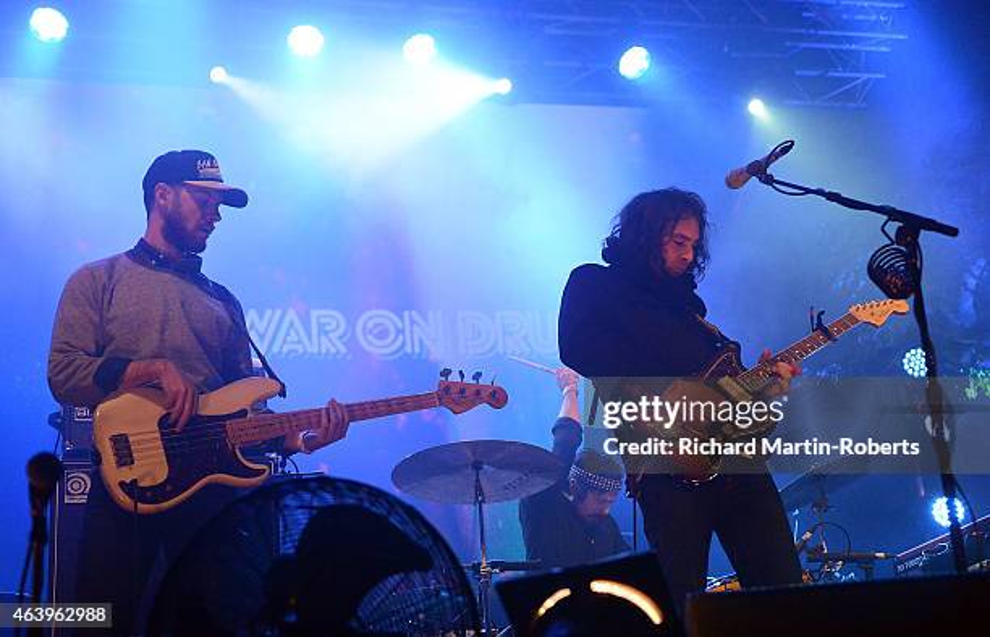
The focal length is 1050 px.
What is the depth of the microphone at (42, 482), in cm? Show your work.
Opposite edges: (44, 451), (44, 514)
Physical size parallel to the image plane ≈ 14.6 cm
Apparent size = 514 - 451 = 63 px
Depth = focal length * physical size / apparent size = 1050 * 14.6 / 63 = 243.3 cm
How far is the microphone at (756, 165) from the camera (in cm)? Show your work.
Opposite edges: (726, 186), (795, 142)
Physical size parallel to the image plane ≈ 31.4 cm
Apparent size = sqrt((795 - 726)^2 + (186 - 142)^2) = 82 px
Depth = focal length * physical size / apparent size = 1050 * 31.4 / 82 = 402.1 cm
